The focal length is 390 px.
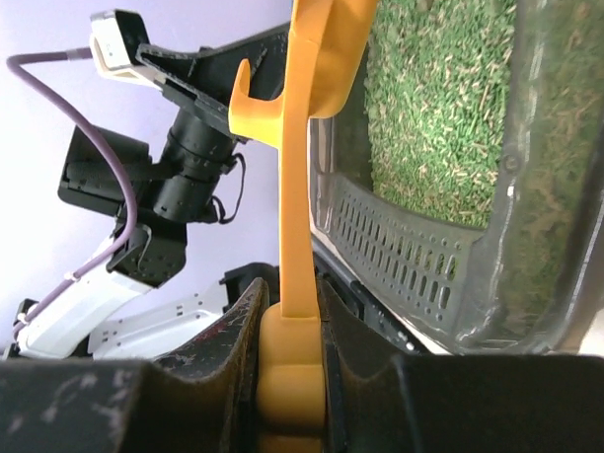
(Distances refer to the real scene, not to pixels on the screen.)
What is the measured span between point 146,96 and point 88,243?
303 millimetres

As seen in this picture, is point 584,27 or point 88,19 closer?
point 584,27

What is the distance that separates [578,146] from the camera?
0.128 m

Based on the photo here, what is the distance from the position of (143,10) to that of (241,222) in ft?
1.372

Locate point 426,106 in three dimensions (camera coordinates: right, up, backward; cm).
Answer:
(8.2, 7.9, -25.4)

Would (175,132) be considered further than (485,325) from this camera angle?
Yes

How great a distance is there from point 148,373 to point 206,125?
303mm

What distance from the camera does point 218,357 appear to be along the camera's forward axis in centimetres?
7.6

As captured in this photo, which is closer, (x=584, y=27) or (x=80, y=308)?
(x=584, y=27)

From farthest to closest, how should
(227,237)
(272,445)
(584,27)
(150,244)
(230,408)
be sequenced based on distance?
(227,237) → (150,244) → (584,27) → (272,445) → (230,408)

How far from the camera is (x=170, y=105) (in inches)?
27.99

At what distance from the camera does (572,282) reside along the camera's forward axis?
5.50 inches

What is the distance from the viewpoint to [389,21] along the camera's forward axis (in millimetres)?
304

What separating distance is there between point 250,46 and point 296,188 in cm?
18.6

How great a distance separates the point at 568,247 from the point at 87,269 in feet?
1.393

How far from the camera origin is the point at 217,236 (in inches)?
32.09

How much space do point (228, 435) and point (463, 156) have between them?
219mm

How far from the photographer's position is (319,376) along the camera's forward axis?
9.0 cm

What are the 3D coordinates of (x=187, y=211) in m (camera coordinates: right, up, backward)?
(-0.107, 0.014, -0.360)

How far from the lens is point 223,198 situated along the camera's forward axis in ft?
2.611

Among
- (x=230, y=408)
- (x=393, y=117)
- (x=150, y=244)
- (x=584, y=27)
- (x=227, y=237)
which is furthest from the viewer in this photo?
(x=227, y=237)

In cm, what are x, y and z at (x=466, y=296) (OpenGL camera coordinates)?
(7.3, -3.1, -16.9)

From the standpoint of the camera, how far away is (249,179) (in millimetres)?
793
